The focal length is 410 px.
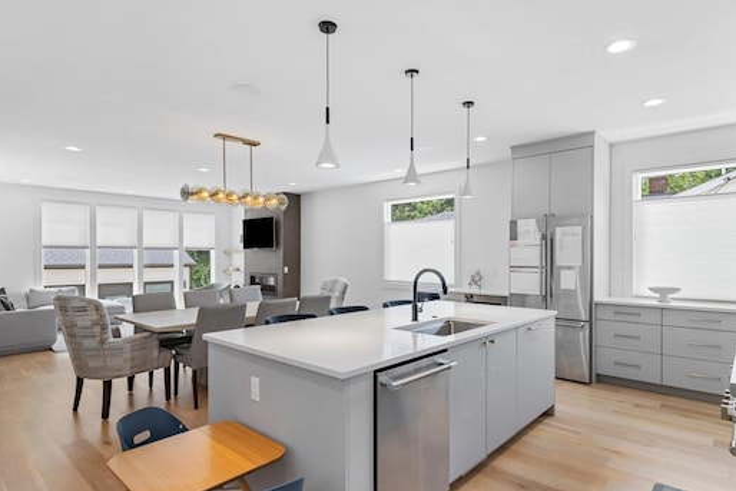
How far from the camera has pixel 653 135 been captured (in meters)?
4.29

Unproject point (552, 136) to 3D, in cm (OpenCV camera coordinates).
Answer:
(202, -119, 444)

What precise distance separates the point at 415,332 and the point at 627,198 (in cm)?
342

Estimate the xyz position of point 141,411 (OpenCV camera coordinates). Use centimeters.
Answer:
(-108, 80, 199)

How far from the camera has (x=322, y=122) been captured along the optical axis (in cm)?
403

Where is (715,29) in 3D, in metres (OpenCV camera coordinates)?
(1.99, -1.24, 2.30)

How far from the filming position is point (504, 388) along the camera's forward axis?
269cm

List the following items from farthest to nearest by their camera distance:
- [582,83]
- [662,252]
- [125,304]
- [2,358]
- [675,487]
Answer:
[125,304]
[2,358]
[662,252]
[582,83]
[675,487]

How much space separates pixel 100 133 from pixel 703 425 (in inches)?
244

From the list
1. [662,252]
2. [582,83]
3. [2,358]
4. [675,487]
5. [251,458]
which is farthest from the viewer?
[2,358]

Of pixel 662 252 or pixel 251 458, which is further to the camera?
pixel 662 252

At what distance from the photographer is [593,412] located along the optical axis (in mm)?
3383

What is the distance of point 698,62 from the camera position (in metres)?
2.69

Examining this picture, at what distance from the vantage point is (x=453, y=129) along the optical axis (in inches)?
167

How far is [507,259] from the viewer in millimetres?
5497

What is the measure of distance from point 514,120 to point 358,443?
338cm

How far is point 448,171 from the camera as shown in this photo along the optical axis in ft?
20.6

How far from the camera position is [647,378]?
12.7 feet

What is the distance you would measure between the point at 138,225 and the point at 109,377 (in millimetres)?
6308

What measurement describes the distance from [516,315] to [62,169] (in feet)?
21.8

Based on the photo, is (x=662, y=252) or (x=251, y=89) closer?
(x=251, y=89)

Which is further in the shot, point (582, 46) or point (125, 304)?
point (125, 304)

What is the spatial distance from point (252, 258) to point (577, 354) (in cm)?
693
